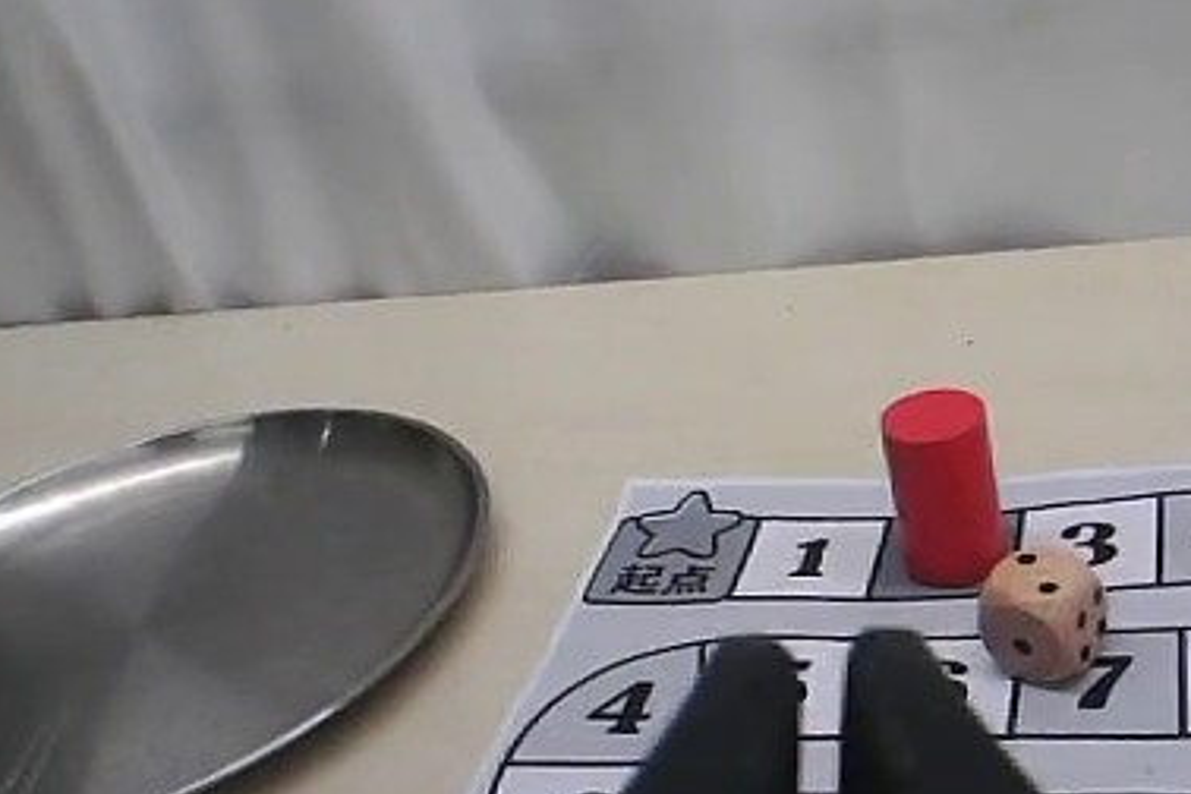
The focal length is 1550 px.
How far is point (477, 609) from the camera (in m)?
0.54
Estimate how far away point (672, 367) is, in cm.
67.6
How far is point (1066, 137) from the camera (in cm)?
69.2
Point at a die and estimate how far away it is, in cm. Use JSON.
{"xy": [1041, 612], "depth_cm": 43.0}
